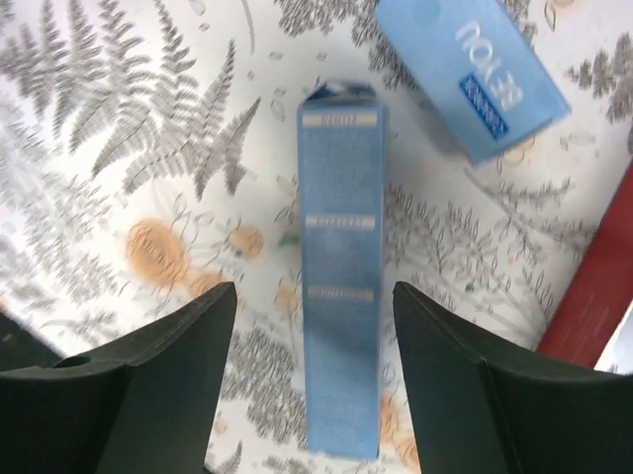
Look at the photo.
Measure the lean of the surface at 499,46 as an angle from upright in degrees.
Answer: 88
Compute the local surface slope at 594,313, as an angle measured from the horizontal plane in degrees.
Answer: 88
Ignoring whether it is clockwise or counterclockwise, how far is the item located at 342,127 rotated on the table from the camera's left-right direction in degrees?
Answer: 88
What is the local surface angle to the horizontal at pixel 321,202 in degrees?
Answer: 1
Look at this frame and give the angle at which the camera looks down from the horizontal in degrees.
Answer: 69
